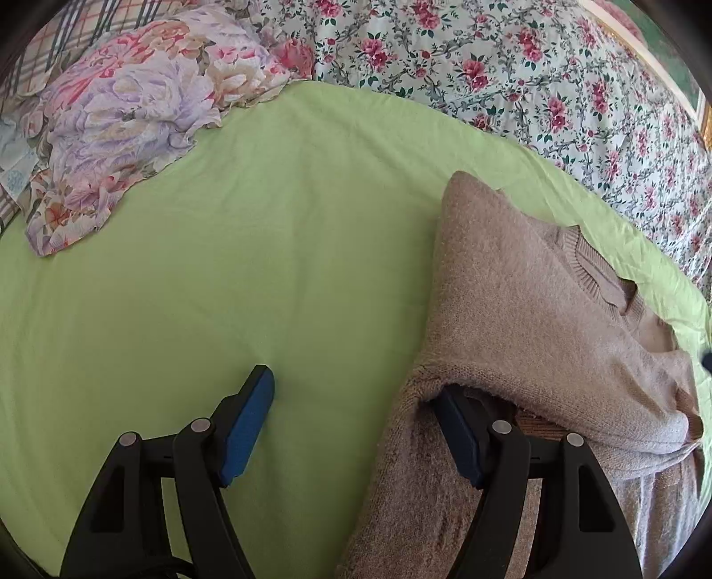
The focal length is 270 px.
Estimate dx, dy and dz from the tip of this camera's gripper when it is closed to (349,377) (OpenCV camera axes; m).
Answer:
(0.000, 0.002, -0.006)

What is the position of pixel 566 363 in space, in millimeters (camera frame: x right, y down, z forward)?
(102, 30, 99)

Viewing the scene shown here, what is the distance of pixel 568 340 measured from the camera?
108 mm

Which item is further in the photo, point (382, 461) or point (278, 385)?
point (278, 385)

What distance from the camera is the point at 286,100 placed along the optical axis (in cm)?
28.5

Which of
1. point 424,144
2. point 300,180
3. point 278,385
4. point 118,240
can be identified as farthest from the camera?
point 424,144

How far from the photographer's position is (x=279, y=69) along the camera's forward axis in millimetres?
296

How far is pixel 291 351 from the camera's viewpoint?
0.127 meters

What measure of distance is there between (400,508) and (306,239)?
0.513 ft

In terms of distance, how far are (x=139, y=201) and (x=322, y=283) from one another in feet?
0.610

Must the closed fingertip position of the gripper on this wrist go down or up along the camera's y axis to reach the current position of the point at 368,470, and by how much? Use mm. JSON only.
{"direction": "down", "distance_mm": 37}

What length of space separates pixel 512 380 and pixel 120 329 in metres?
0.191

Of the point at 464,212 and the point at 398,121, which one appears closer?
the point at 464,212

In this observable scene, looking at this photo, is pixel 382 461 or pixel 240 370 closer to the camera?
pixel 382 461

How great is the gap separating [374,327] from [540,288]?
0.096 meters

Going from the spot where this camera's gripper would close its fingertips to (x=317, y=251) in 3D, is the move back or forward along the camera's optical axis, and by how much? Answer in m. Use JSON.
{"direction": "forward", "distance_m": 0.038}

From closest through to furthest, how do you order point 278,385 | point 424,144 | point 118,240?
1. point 278,385
2. point 118,240
3. point 424,144

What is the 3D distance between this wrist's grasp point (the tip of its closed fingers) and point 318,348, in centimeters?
1.9

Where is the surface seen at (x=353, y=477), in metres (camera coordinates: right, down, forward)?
(0.001, 0.073, 0.096)

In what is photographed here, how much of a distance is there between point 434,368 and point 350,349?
48mm

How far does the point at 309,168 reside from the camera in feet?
0.720

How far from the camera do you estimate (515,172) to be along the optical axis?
272mm

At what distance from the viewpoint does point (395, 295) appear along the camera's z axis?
0.158m

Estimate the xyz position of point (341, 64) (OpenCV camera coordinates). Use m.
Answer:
(-0.014, -0.348, 0.298)

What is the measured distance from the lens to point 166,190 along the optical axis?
188 mm

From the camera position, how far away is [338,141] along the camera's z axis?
248 millimetres
